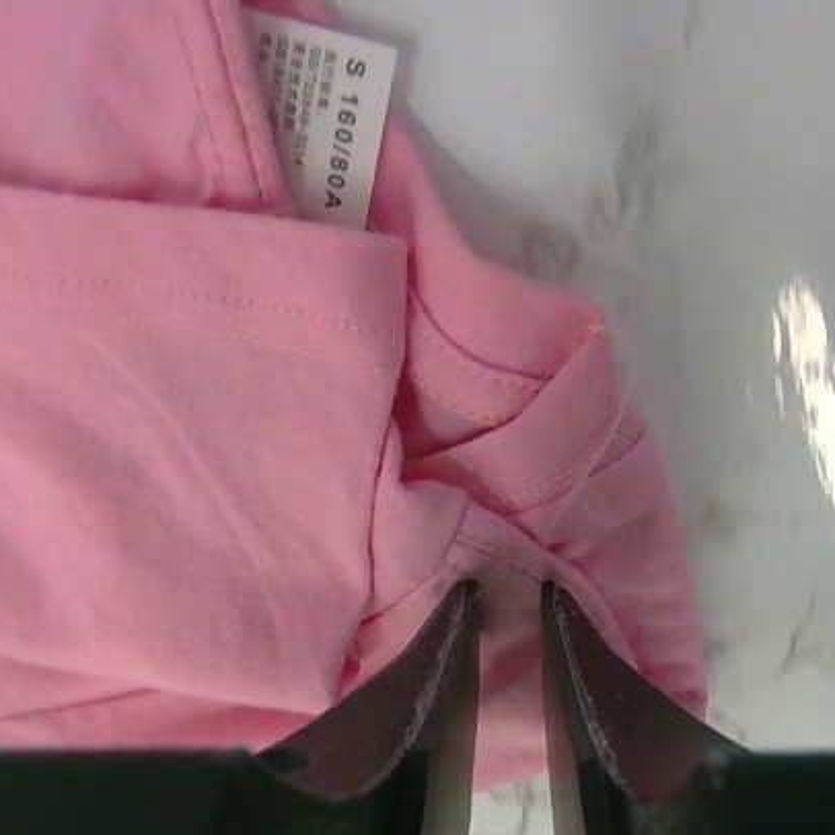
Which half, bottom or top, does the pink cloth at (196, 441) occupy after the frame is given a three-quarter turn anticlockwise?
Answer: top
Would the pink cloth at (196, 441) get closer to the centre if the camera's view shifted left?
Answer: yes
